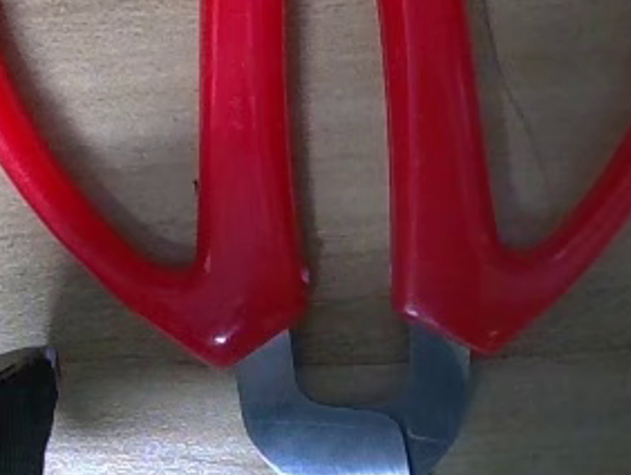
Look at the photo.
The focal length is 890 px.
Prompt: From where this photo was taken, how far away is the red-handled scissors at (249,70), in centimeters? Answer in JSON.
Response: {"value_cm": 10.1}

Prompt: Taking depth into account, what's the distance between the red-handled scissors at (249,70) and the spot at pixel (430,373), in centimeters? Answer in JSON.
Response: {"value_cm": 4.1}

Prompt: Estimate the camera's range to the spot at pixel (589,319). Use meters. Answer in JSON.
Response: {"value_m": 0.105}

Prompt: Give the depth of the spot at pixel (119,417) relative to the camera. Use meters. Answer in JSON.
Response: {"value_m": 0.106}

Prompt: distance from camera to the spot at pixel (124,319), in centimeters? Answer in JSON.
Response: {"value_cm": 10.6}

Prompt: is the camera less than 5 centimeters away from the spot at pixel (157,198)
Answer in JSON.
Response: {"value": false}

